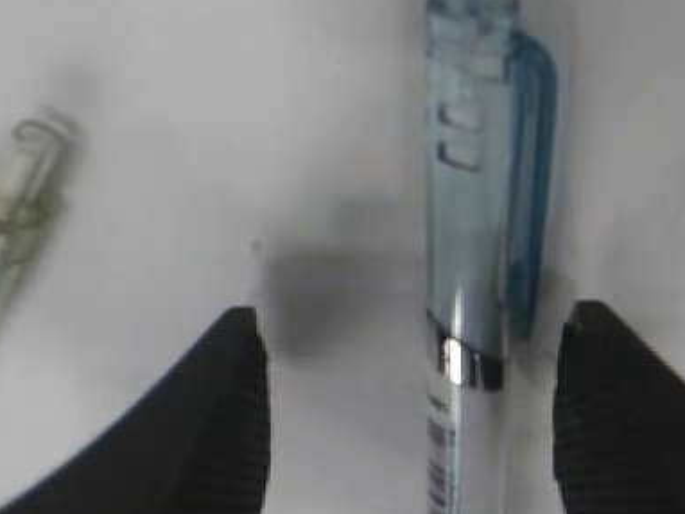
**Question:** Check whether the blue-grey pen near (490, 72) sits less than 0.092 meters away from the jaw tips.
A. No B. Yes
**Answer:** B.

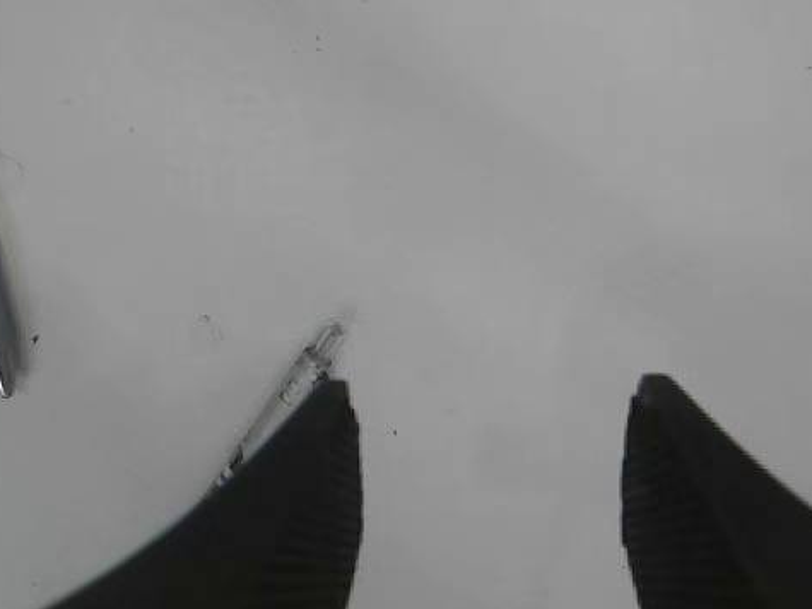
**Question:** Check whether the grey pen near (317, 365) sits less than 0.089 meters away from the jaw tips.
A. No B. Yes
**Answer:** A.

